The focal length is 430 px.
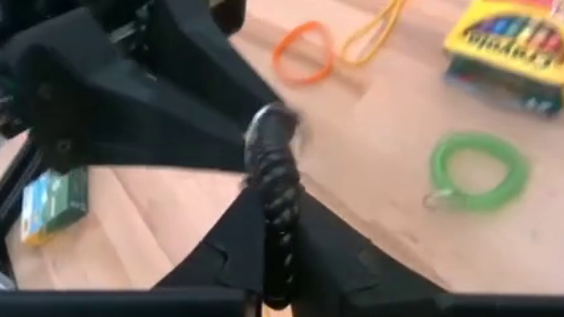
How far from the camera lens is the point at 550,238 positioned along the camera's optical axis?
242mm

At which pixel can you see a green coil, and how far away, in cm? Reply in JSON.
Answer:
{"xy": [479, 167], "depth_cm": 27.0}

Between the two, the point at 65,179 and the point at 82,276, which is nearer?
the point at 82,276

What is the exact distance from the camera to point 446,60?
30.4 centimetres

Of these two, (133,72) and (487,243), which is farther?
(487,243)

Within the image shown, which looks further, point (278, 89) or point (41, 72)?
point (278, 89)

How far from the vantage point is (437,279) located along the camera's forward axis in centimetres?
26.4

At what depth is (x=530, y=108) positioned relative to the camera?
10.45 inches

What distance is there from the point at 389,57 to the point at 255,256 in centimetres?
28.7

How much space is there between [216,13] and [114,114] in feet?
0.319

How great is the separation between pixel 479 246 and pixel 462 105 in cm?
8.9

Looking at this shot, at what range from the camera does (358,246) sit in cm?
7.6

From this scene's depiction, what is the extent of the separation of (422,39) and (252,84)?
0.698 ft

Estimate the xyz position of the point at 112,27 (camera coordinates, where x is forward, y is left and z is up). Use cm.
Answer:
(16.1, 6.7, 5.2)

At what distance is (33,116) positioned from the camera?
0.131m

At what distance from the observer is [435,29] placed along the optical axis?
0.316 metres

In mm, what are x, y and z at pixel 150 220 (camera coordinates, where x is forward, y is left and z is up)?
(413, 129, -61)

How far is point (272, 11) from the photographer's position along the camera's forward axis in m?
0.417

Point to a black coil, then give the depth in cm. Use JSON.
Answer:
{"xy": [276, 220], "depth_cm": 9.3}
